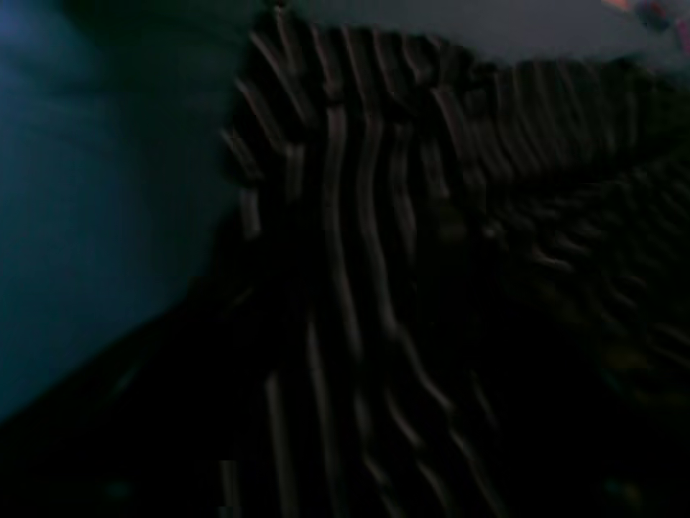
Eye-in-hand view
From the lens, the surface at <195, 275> is about 21.9 centimeters away.
The surface at <6, 321> is at a depth of 18.9 centimeters.
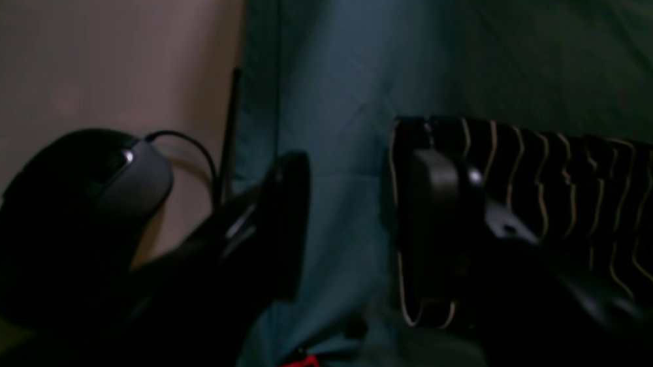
From the lens, the surface at <347, 216> is about 24.7 centimeters away.
The surface at <527, 5> is at a depth of 32.9 centimeters.
